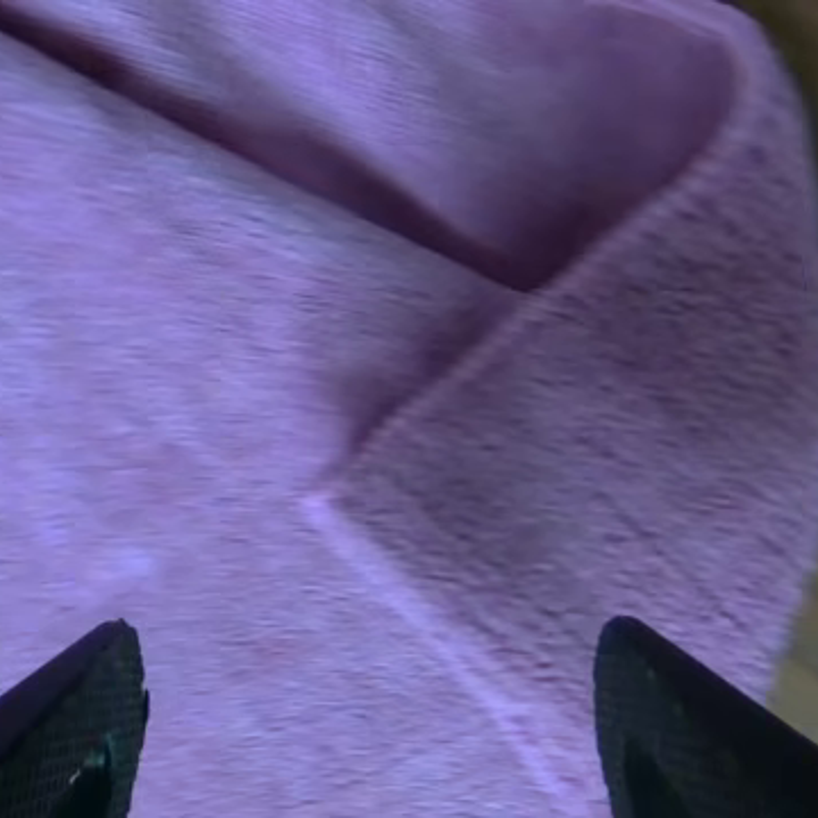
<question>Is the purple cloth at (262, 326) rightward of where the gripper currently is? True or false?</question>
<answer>false</answer>
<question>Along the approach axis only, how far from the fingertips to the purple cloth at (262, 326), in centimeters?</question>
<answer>6.6 cm</answer>
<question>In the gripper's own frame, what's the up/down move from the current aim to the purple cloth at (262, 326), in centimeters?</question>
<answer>2.5 cm up</answer>
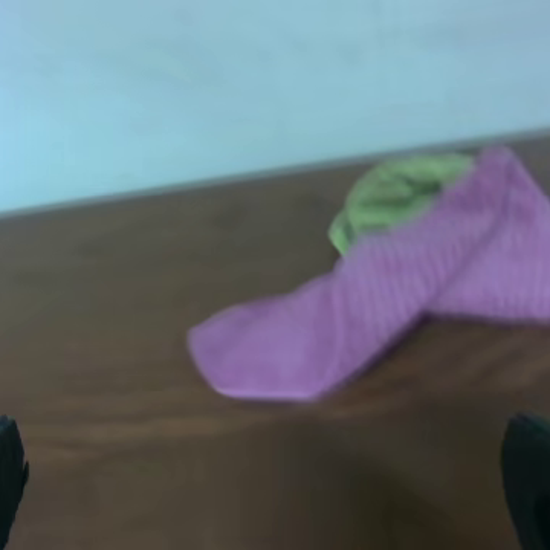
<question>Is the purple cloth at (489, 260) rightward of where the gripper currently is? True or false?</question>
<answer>true</answer>
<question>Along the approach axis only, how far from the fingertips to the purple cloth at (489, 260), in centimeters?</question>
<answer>25.5 cm</answer>
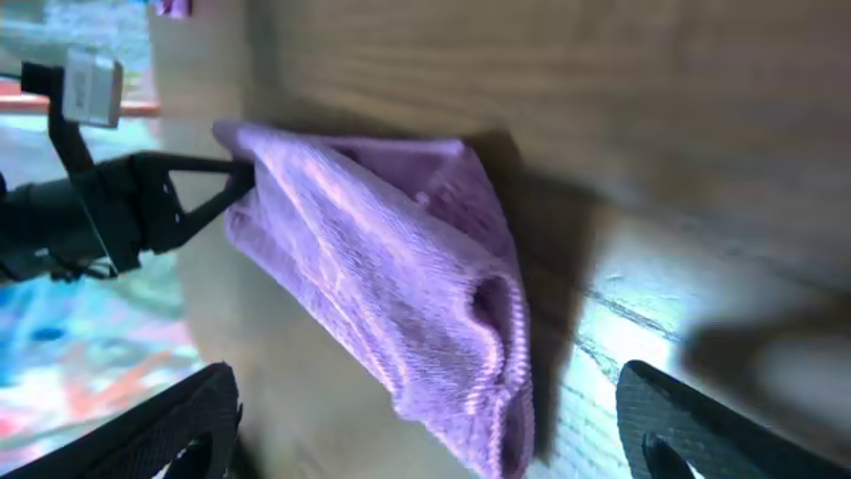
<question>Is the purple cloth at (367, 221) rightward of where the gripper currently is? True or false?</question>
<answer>false</answer>
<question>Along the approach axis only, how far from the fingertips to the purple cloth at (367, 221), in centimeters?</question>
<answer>6.9 cm</answer>
